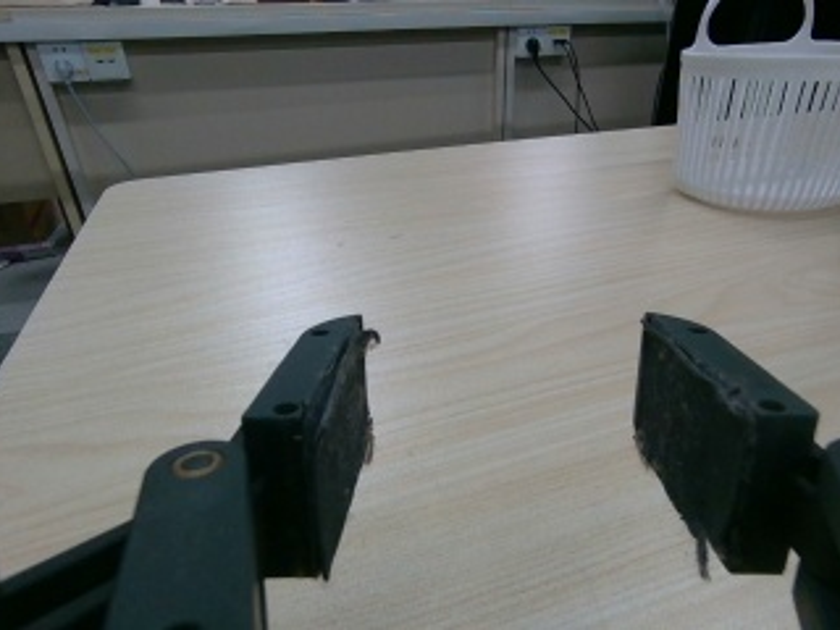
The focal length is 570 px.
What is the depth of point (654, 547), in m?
0.161
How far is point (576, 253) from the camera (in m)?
0.338
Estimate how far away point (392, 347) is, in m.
0.250
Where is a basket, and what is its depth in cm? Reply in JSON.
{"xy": [788, 103], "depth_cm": 35.3}
